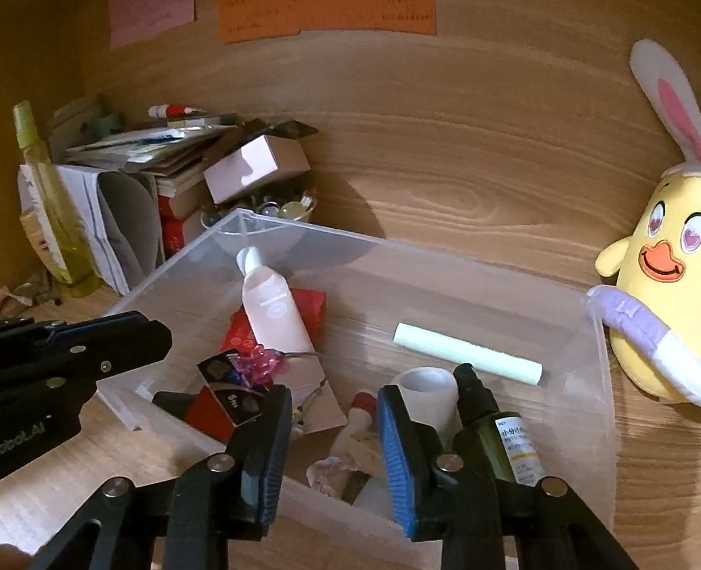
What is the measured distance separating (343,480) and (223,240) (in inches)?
7.01

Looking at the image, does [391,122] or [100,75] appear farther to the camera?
[100,75]

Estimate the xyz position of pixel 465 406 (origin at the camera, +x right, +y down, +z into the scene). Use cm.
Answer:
(6.4, 6.5, 17.6)

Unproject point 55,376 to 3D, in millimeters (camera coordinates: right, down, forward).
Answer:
(-96, 28, 81)

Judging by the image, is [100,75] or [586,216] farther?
[100,75]

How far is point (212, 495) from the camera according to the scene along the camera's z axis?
60 millimetres

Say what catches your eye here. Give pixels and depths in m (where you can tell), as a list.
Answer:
- pale green stick (468, 354)
- dark green spray bottle (505, 434): 0.145 m
- clear plastic bin (587, 388)
- white cup (425, 388): 0.182 m
- pink clip (261, 360): 0.185 m
- yellow duck plush (695, 286)

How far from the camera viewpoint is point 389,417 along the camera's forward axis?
0.099m

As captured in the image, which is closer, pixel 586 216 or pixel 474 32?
pixel 474 32

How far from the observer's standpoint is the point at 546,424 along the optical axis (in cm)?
18.8

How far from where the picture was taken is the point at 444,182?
308 millimetres

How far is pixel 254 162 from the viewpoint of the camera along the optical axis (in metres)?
0.273

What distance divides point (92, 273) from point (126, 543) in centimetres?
36.0

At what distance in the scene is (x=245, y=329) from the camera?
21.6 centimetres

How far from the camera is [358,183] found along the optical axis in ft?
1.099

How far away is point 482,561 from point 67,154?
1.499ft

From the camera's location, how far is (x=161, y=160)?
0.244m

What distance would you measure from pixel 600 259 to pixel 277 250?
29.5 cm
